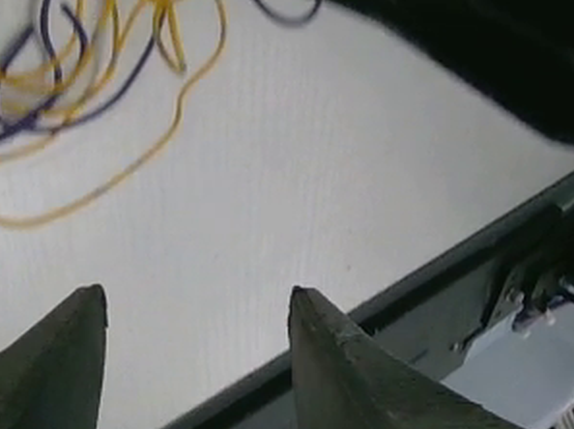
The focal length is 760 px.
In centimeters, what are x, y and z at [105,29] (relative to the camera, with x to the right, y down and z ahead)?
(-4.8, -4.9, 19.6)

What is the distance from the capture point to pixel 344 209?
1.124ft

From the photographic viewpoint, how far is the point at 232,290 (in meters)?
0.319

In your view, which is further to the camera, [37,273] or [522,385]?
[522,385]

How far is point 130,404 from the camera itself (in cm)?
32.0

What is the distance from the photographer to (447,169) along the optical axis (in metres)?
0.389

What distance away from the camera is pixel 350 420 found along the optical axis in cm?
9.0

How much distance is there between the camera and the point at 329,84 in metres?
0.278

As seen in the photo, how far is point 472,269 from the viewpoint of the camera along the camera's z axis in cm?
49.1

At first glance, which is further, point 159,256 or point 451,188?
point 451,188

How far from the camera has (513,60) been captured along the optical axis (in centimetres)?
16.1

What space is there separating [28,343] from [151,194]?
142 millimetres

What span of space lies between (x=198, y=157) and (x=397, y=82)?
0.098 meters

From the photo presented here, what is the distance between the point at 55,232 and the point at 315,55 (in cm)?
10.7

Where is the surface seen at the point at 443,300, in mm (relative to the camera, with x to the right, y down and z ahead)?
(97, 54, 487)

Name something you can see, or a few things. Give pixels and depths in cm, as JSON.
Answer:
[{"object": "knot", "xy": [66, 51], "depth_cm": 19.1}, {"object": "black rail", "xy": [393, 300], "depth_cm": 44.4}]

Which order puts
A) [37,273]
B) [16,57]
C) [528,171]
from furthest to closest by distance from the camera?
[528,171] → [37,273] → [16,57]

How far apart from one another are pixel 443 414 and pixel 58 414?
51mm
